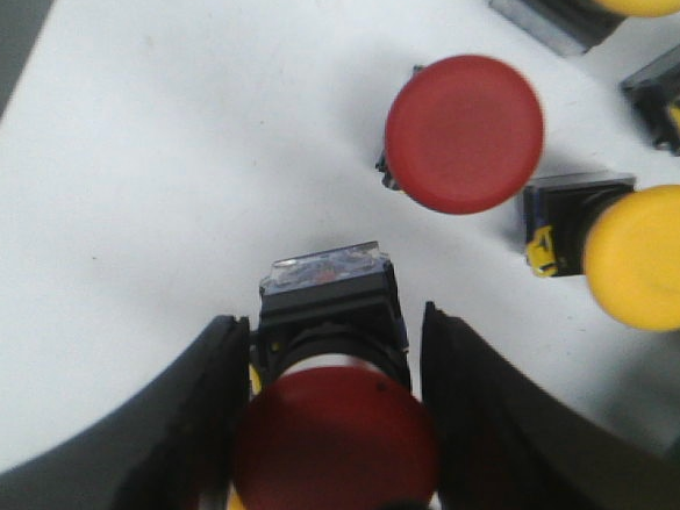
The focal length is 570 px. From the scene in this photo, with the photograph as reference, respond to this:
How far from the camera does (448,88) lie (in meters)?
0.134

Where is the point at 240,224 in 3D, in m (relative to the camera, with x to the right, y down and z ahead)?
(-0.039, -0.012, 0.220)

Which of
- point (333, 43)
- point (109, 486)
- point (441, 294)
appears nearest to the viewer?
point (109, 486)

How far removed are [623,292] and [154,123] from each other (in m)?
0.166

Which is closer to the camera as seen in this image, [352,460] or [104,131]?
[352,460]

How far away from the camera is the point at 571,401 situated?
23.4cm

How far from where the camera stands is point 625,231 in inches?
5.61

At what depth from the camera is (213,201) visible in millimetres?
218

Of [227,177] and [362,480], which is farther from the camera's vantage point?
[227,177]

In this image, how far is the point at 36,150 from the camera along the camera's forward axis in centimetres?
21.4

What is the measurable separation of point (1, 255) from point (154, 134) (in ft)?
0.258

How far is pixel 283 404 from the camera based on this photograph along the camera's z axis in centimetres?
10.2

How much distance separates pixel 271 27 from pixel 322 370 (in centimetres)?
14.2

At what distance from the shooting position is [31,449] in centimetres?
24.5

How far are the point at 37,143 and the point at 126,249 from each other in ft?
0.167

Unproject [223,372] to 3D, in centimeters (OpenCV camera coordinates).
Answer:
(-2.1, 2.1, 10.3)

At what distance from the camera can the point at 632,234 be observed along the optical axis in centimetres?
14.3

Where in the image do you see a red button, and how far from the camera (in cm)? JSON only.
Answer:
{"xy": [333, 430], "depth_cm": 9.9}
